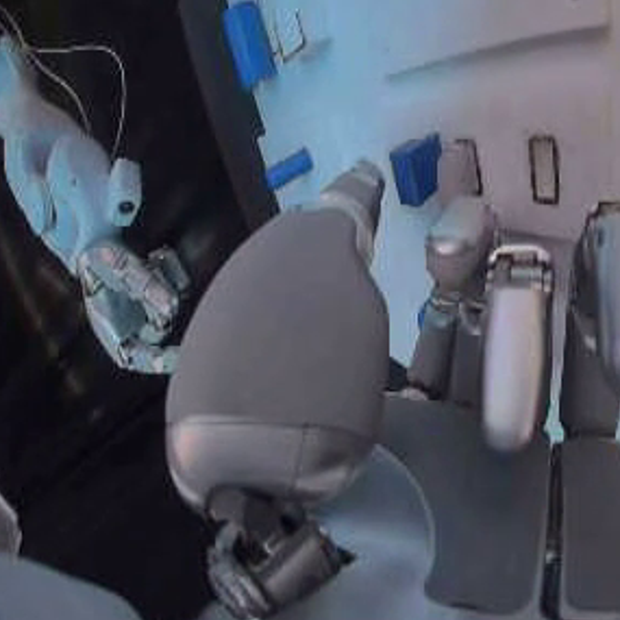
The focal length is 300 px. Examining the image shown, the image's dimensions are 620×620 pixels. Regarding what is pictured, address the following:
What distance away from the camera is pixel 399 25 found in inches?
4.03

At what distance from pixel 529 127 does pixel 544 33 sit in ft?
0.10

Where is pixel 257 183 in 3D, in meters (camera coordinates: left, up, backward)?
(0.087, 0.154, -0.447)

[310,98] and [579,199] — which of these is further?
[310,98]

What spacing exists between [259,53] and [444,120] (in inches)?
7.30

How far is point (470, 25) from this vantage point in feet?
0.25

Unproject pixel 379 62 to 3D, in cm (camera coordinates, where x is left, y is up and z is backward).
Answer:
(-3.2, 10.2, -12.6)

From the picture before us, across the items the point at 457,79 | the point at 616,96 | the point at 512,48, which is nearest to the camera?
the point at 616,96

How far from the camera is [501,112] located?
0.279 ft

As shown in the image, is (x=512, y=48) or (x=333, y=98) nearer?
(x=512, y=48)

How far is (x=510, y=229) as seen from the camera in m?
0.11

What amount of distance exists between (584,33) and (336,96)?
15.6 cm

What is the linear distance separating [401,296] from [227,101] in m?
0.37

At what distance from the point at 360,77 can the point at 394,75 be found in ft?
0.10

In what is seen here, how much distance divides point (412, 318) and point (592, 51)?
0.20 meters

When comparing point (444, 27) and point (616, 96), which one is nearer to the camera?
point (616, 96)

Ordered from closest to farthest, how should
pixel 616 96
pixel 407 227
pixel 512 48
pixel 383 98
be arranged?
pixel 616 96 < pixel 512 48 < pixel 383 98 < pixel 407 227

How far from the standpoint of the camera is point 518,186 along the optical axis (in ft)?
0.31

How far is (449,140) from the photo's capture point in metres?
0.11

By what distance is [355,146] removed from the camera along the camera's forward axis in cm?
18.3

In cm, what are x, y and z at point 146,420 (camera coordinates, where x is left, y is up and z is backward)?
(63.1, -35.5, -106.6)

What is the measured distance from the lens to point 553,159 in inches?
2.95

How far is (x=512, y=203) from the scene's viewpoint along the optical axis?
100mm
